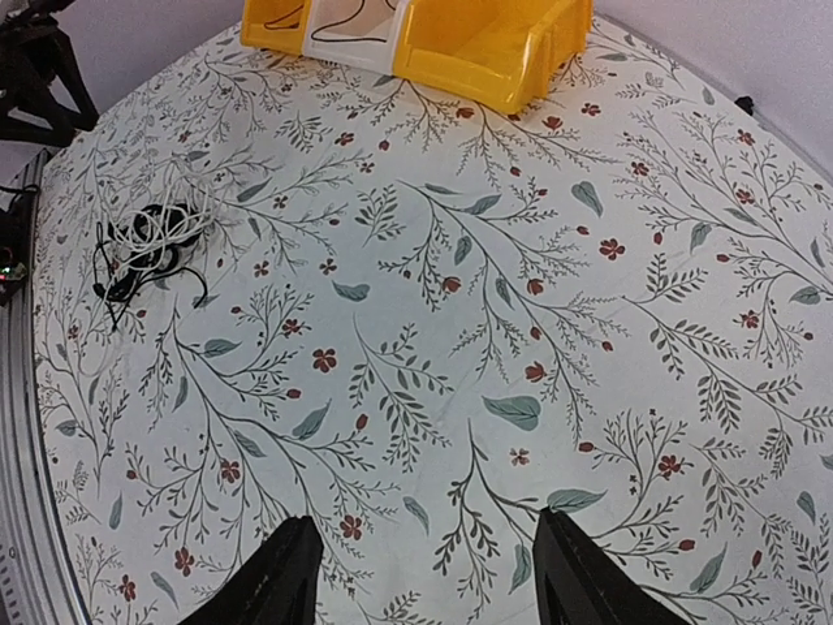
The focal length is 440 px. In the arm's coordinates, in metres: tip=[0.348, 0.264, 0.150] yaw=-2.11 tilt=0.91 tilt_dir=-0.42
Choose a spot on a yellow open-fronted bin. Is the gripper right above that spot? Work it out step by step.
Yellow open-fronted bin: at (492, 52)
Going straight down, the gripper lands at: (465, 521)
Offset right in the picture: about 0.056 m
Offset up in the picture: about 0.395 m
Picture right, in the arm's axes = (cos(yaw), sin(yaw)) = (cos(-2.11), sin(-2.11)) = (-0.513, -0.858)
Picture up, in the arm's axes = (-sin(yaw), cos(yaw)) = (0.858, -0.513)
Move = offset right * picture right + offset up * picture up = 0.056 * (-0.513, -0.858) + 0.395 * (0.858, -0.513) = (0.310, -0.251) m
Target = tip + move = (0.348, 0.264) + (0.310, -0.251) = (0.658, 0.013) m
Length of the move = sqrt(0.310^2 + (-0.251)^2) = 0.399 m
Lined up (within 0.02 m)? 0.399 >= 0.02, so no
